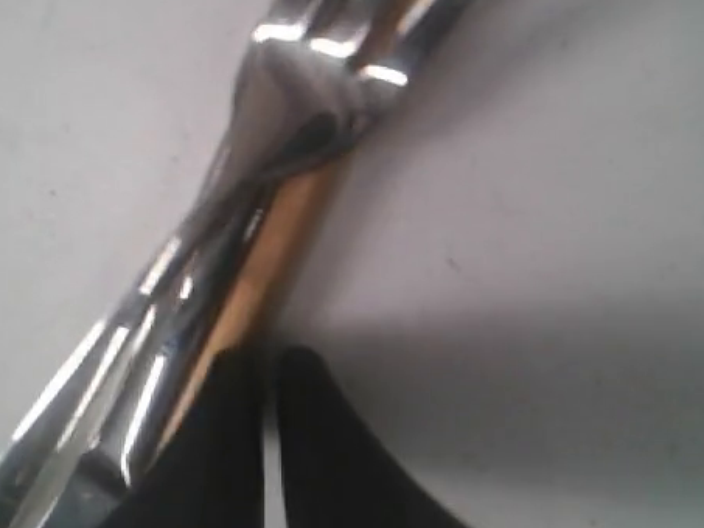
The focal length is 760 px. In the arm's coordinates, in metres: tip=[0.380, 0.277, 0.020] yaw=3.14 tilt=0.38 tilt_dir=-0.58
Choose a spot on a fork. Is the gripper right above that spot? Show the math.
Fork: at (347, 31)
Where the gripper would land: (270, 423)
Offset right in the image ≈ 0.012 m
Offset up in the image ≈ 0.064 m
Image right, in the arm's axes = (cos(yaw), sin(yaw)) = (cos(3.14), sin(3.14)) = (-1.000, 0.002)
Image up, in the arm's axes = (-sin(yaw), cos(yaw)) = (-0.002, -1.000)
Move = offset right · image right + offset up · image up = 0.012 · (-1.000, 0.002) + 0.064 · (-0.002, -1.000) = (-0.012, -0.064) m
New position = tip + move = (0.380, 0.277) + (-0.012, -0.064) = (0.368, 0.213) m
Distance to move = √((-0.012)² + (-0.064)²) = 0.065 m
Lined up (within 0.02 m)? 0.065 ≥ 0.02, so no
